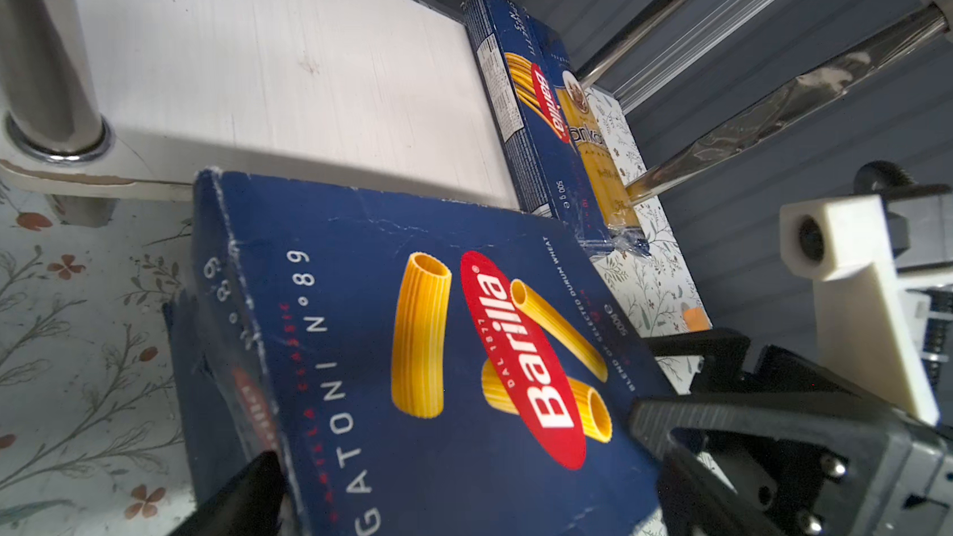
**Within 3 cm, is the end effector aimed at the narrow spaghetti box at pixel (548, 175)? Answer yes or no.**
No.

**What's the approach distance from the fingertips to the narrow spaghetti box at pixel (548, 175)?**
Approx. 24.6 cm.

